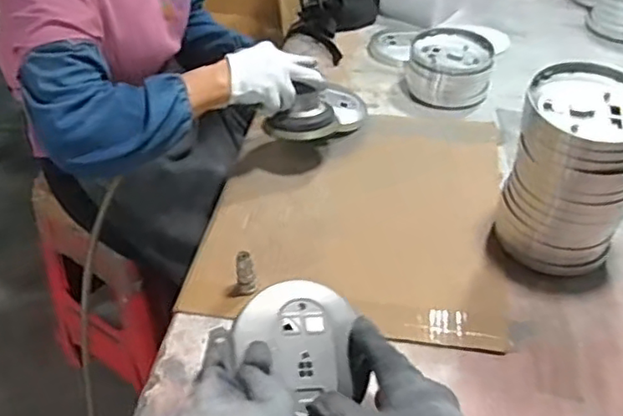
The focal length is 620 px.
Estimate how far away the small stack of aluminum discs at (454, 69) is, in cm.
107.7
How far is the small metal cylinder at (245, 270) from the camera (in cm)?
73.9
